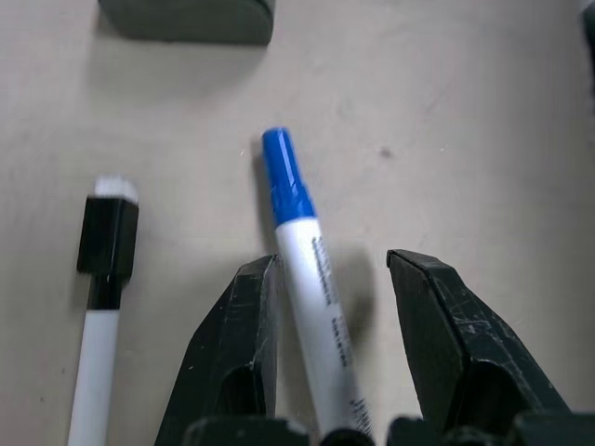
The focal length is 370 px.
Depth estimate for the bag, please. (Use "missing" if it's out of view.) missing
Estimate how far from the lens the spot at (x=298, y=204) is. 11.4 centimeters
